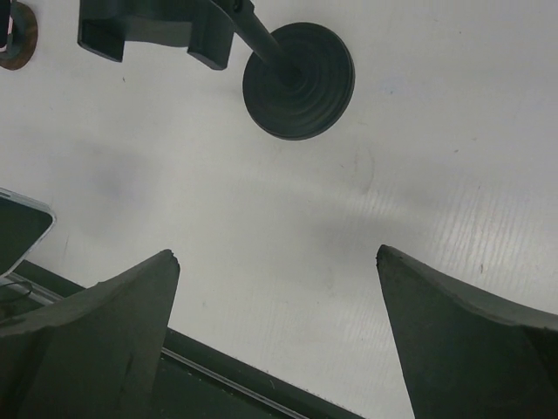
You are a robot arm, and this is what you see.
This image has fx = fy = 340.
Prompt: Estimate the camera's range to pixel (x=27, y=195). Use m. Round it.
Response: 0.48 m.

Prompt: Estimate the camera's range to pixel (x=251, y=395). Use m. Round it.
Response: 0.36 m.

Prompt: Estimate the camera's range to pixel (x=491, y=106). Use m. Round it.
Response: 0.28 m.

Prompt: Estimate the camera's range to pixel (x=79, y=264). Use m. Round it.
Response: 0.45 m.

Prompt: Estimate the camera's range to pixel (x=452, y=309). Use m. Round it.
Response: 0.08 m.

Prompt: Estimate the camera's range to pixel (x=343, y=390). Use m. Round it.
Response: 0.33 m.

